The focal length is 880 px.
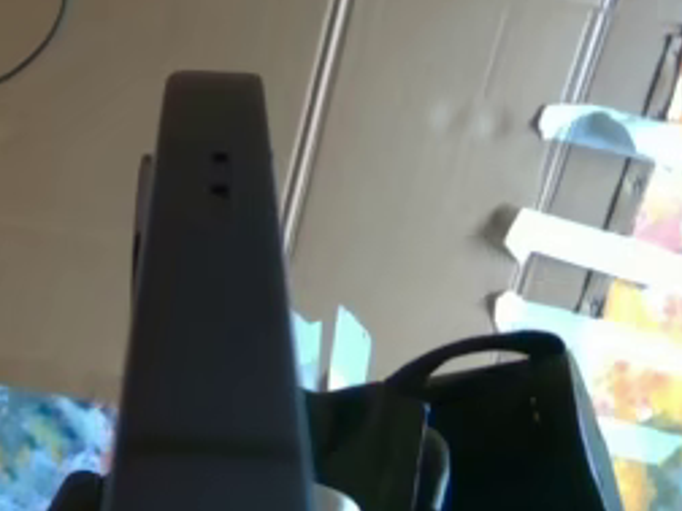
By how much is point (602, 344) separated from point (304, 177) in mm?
460

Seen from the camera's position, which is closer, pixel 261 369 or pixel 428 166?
pixel 261 369

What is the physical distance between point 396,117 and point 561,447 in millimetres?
861

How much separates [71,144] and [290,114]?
265 millimetres

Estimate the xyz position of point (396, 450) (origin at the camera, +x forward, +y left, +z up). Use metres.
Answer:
(0.259, -0.014, -0.054)

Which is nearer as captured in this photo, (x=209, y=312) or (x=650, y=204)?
(x=209, y=312)

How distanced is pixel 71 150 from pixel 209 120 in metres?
0.947

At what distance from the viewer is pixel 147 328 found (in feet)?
0.285

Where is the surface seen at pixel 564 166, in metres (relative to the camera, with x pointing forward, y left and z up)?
(1.162, -0.264, 0.112)

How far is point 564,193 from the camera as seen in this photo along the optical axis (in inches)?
46.19

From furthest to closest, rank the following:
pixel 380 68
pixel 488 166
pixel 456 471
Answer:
pixel 488 166
pixel 380 68
pixel 456 471

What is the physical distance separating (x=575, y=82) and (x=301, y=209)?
1.181ft

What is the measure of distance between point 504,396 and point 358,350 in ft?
2.985

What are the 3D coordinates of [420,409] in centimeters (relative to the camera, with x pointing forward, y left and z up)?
(26.6, -2.1, -4.4)

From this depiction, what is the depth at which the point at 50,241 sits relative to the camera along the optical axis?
41.01 inches

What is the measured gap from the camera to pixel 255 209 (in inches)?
4.21

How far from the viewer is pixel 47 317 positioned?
42.13 inches

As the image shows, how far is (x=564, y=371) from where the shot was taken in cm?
26.5

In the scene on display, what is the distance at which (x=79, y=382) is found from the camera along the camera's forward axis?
110.7cm

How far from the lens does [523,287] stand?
1.200 meters

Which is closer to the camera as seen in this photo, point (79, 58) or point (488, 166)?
point (79, 58)

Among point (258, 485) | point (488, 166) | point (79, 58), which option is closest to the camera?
point (258, 485)

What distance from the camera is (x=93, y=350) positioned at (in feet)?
3.603
